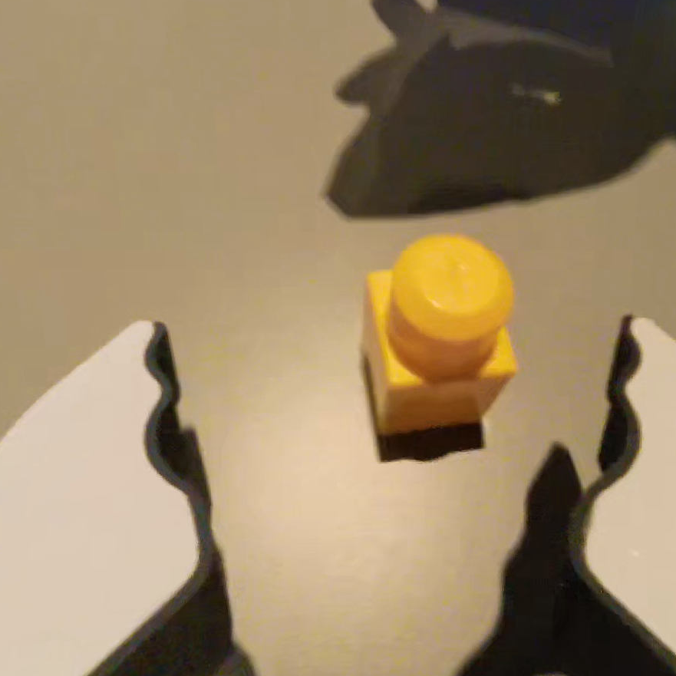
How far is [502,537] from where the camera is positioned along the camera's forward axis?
0.535 feet

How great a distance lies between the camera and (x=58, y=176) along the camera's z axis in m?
0.214

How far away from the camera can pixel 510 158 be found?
0.729 feet

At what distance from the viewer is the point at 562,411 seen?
0.589ft

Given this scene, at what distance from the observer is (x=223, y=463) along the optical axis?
172mm

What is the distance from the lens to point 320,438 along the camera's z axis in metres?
0.175

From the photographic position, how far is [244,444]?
175mm
